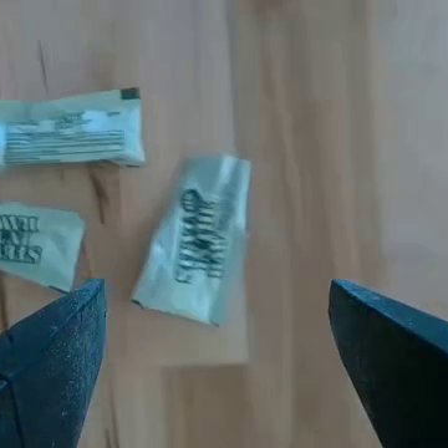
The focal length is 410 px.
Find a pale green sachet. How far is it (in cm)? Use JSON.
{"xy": [81, 128], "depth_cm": 14.6}
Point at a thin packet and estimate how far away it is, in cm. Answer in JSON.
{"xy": [192, 275], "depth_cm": 14.8}
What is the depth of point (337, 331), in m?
0.102
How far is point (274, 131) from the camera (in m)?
0.151
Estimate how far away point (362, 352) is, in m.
0.090
